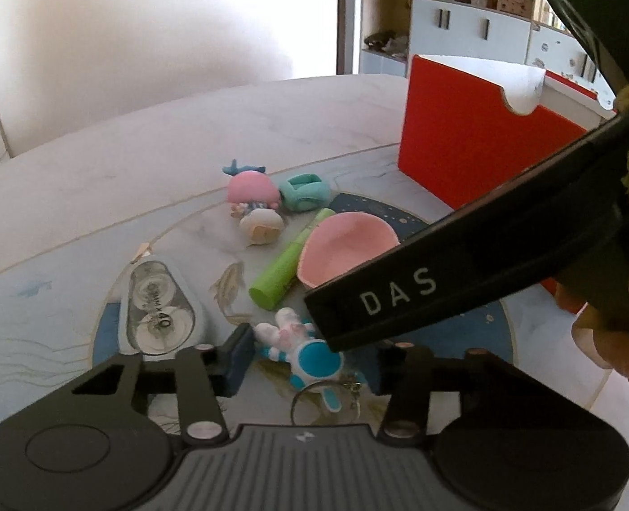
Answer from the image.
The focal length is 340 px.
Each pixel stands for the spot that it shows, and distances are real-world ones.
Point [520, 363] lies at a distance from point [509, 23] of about 204.0 centimetres.
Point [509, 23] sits 131.4 centimetres from the camera.
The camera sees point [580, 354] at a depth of 14.9 centimetres.
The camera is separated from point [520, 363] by 15.0 centimetres.
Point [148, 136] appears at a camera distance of 34.2 centimetres.
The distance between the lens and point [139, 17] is 71.5 centimetres.
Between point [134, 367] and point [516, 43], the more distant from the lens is point [516, 43].
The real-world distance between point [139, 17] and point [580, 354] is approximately 116.9 centimetres.
